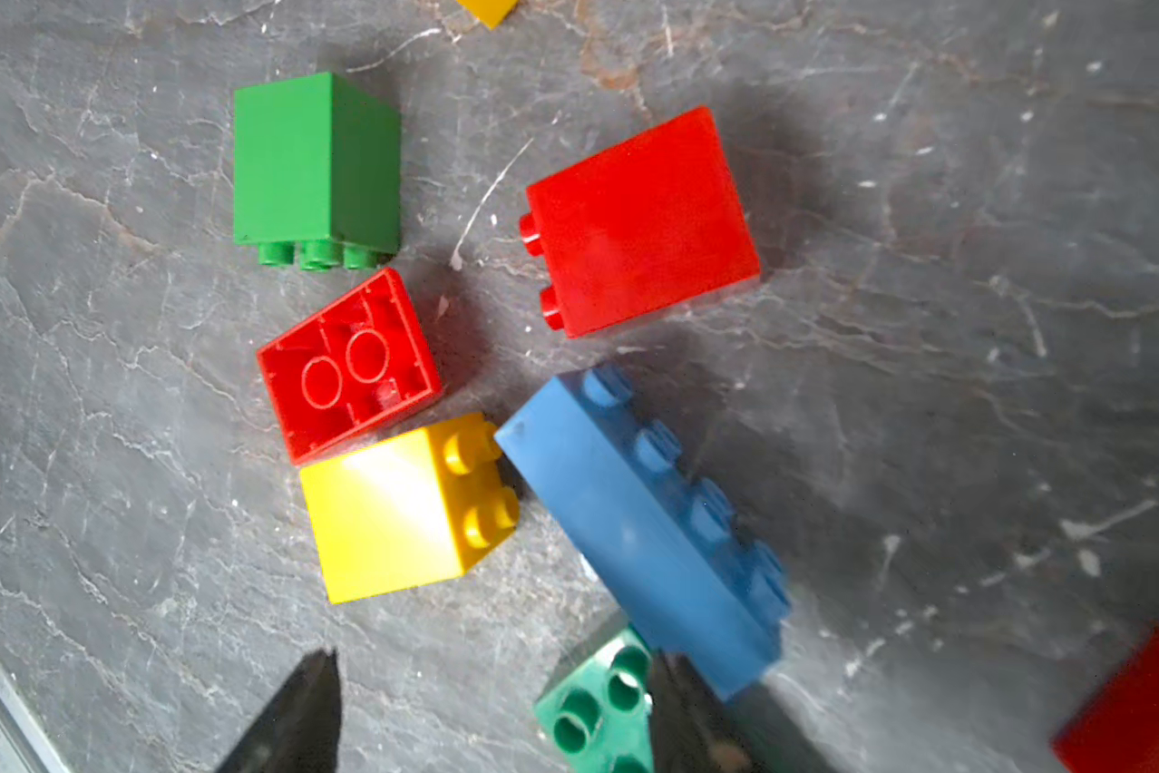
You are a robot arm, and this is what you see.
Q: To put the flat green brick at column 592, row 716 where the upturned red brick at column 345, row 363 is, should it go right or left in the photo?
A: Left.
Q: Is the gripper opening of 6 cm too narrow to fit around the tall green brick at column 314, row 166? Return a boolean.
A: False
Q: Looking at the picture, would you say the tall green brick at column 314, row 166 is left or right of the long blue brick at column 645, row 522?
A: Left.
